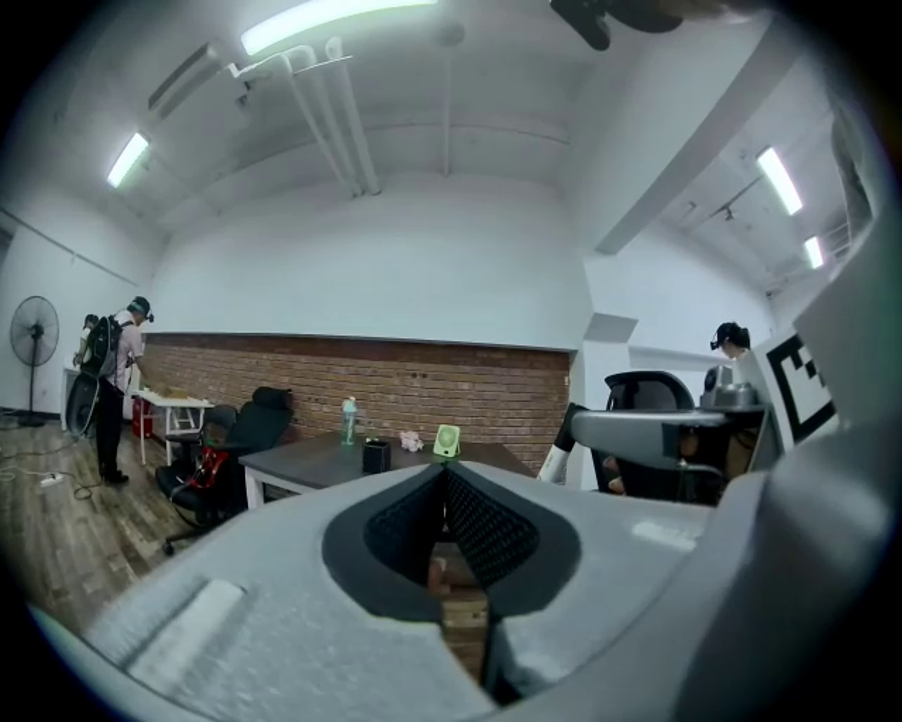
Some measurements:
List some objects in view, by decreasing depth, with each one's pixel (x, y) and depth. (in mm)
1. light blue water bottle: [348, 406]; 1163 mm
2. pink plush toy: [410, 440]; 1150 mm
3. green desk fan: [447, 443]; 1120 mm
4. black pen holder: [377, 453]; 767 mm

